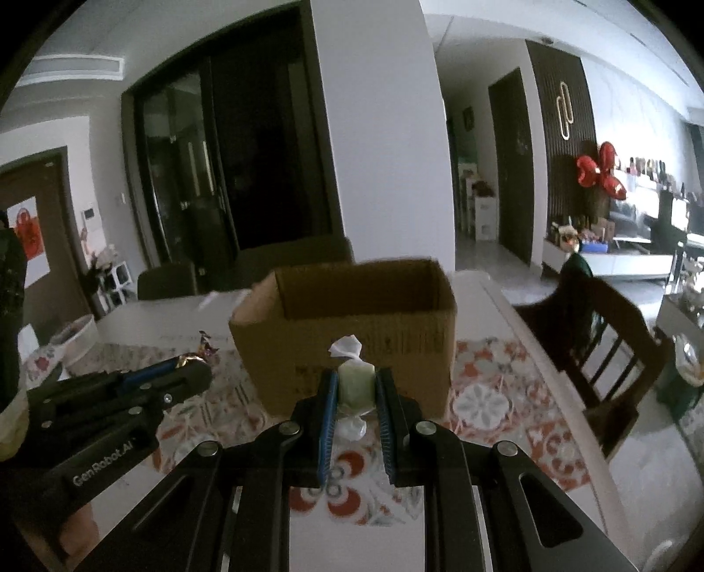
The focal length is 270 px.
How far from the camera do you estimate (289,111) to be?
1.27m

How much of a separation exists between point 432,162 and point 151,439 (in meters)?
1.44

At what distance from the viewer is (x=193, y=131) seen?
1.27 meters

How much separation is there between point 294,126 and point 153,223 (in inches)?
49.67

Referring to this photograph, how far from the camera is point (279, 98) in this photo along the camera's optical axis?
123.0 centimetres

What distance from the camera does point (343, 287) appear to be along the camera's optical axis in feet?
1.25

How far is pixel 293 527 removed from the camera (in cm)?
19.1

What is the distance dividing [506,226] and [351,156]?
8.113ft

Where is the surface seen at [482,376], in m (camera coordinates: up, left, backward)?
(-0.103, -0.176, -0.343)

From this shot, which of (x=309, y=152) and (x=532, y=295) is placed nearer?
(x=309, y=152)

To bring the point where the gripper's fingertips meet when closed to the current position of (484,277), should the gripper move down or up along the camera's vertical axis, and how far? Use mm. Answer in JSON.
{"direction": "up", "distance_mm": 101}

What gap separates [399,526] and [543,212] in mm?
2620

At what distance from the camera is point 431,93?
1024 millimetres

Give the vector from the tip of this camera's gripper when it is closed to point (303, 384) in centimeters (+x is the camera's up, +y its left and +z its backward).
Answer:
(-5.3, 5.9, -15.8)

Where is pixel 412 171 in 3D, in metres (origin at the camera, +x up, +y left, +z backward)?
(0.665, -0.282, -1.237)

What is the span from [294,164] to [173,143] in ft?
3.11

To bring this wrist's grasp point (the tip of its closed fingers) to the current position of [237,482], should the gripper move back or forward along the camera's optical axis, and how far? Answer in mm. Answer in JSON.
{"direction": "back", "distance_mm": 73}

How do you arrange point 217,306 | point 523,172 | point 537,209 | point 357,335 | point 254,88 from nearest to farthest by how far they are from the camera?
point 357,335
point 217,306
point 254,88
point 537,209
point 523,172

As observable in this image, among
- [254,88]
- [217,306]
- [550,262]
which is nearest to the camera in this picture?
[217,306]

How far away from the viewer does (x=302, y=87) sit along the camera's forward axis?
1155 millimetres

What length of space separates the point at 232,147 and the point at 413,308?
63.43 inches

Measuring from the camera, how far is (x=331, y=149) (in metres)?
1.21

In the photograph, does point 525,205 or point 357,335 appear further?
point 525,205

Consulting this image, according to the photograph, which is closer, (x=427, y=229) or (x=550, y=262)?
(x=427, y=229)

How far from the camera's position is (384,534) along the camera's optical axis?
18.0 cm

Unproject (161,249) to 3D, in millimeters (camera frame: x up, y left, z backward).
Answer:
(413, 1485, -1657)

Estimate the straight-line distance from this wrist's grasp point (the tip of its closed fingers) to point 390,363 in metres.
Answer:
0.13
